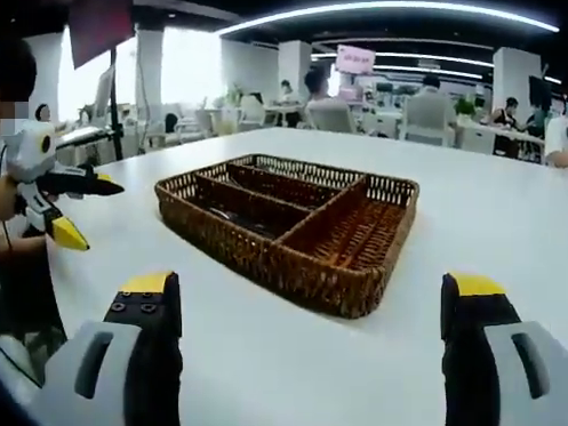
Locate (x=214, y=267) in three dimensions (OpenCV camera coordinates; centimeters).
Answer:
(-7.7, 6.3, 25.8)

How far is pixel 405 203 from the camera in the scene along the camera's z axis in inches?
14.32

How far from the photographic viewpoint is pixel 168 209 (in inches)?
12.97

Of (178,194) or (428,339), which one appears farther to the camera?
(178,194)

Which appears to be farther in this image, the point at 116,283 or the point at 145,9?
the point at 145,9

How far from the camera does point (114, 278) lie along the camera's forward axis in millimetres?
223

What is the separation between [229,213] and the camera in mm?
365

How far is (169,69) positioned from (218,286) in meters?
4.513

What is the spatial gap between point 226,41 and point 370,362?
5.442 metres

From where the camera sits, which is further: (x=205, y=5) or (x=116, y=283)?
(x=205, y=5)

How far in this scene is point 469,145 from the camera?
1834mm

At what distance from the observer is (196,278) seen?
241 mm

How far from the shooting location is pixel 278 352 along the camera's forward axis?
0.165 metres

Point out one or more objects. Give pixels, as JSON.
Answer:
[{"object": "table", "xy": [521, 239]}]

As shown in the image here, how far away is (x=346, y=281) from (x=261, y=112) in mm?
3509

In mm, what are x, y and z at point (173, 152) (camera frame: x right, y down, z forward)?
(-399, -201, 780)

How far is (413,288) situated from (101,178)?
0.421 meters

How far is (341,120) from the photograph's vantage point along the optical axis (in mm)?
1939
